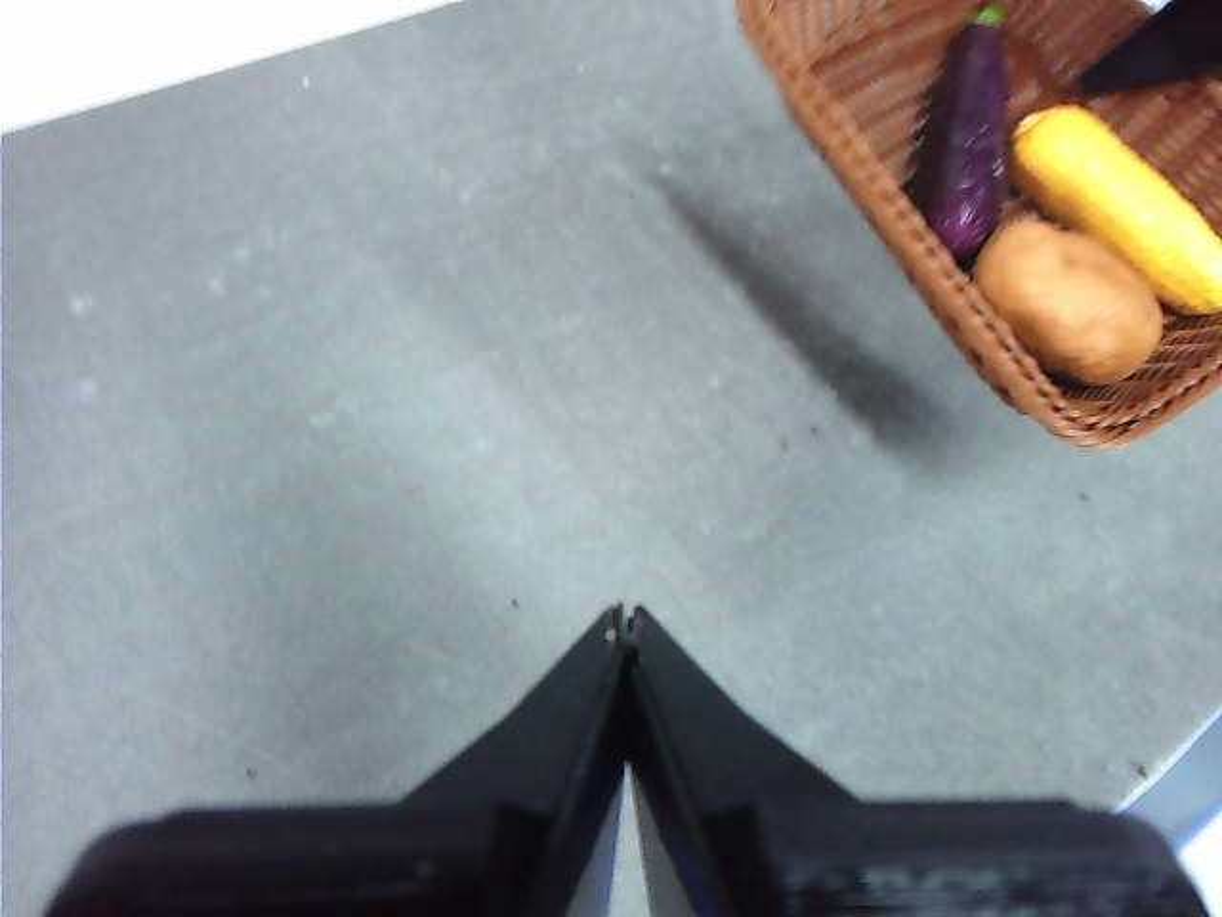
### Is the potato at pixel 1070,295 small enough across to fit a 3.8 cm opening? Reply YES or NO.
NO

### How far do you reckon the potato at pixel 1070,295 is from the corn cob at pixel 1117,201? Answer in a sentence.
As the crow flies, the potato at pixel 1070,295 to the corn cob at pixel 1117,201 is 5.1 cm.

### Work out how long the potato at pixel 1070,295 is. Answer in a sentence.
At full length, the potato at pixel 1070,295 measures close to 8.1 cm.

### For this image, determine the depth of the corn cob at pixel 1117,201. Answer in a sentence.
The picture puts the corn cob at pixel 1117,201 at a depth of 37.5 cm.

